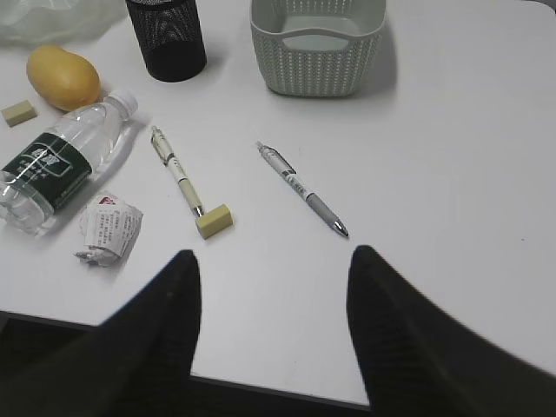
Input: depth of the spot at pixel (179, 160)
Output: It's roughly 45.2 cm from the lens.
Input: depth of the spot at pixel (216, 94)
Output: It's roughly 51.5 cm from the lens.
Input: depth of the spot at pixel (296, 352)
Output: It's roughly 33.0 cm from the lens.
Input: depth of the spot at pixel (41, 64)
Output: It's roughly 46.7 cm from the lens.
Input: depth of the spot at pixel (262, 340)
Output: It's roughly 33.6 cm from the lens.
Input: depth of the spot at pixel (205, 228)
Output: It's roughly 38.2 cm from the lens.
